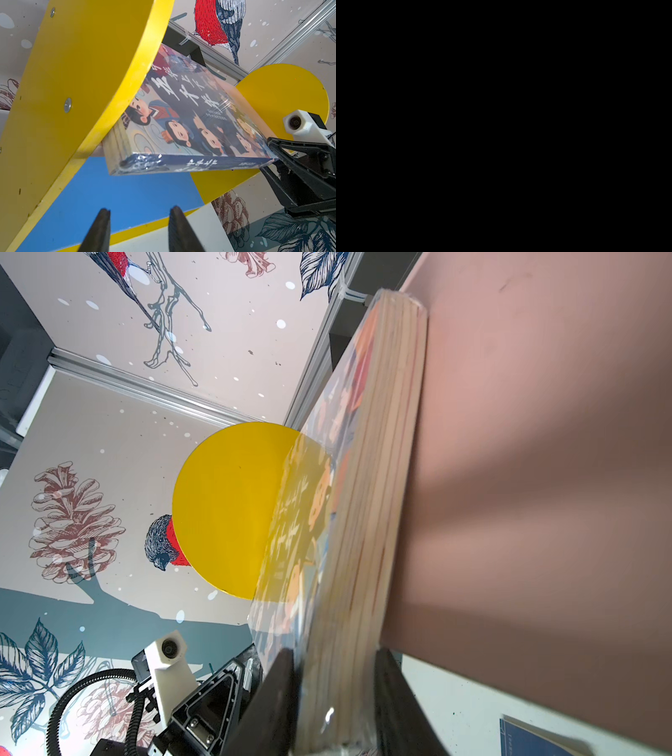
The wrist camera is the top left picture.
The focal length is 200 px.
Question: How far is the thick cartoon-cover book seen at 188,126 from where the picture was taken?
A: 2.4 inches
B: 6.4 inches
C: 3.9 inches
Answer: B

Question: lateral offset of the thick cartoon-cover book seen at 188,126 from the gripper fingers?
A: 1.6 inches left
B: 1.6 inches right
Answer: B

